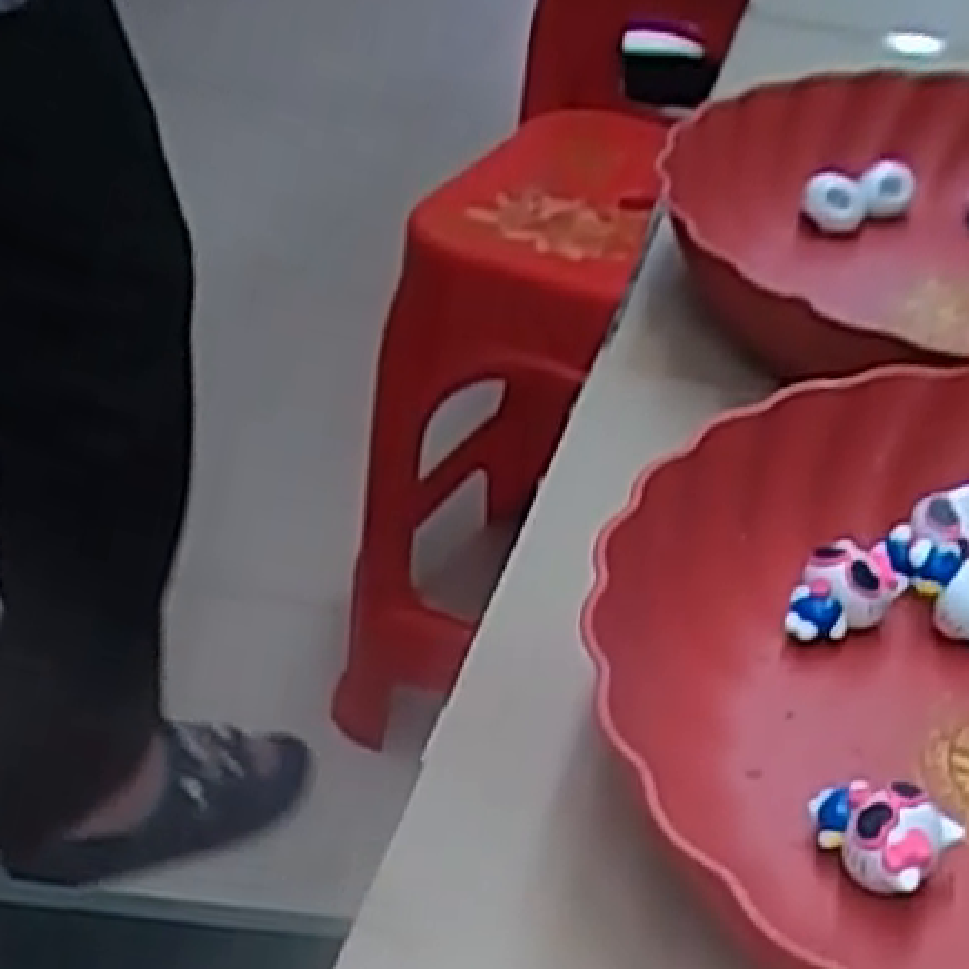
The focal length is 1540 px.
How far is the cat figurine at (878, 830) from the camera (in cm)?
36.6
